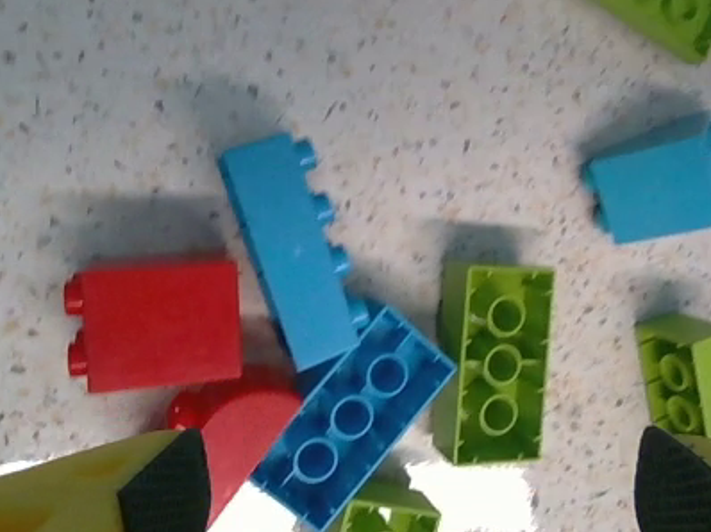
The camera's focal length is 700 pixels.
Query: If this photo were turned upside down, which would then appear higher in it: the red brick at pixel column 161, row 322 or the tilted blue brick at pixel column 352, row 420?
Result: the tilted blue brick
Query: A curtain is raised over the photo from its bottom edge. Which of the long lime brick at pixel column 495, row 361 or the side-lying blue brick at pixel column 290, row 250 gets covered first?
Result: the long lime brick
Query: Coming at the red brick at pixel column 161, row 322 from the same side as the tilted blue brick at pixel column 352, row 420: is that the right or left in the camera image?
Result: right
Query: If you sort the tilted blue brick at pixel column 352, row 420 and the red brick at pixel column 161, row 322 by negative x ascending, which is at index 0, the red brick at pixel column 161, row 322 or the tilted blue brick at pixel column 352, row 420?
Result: the tilted blue brick
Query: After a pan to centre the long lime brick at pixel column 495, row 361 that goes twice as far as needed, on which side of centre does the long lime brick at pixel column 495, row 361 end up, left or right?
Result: left
